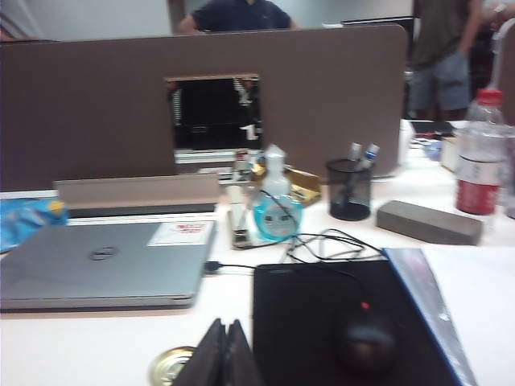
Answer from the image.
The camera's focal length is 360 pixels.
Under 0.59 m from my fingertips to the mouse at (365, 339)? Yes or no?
Yes

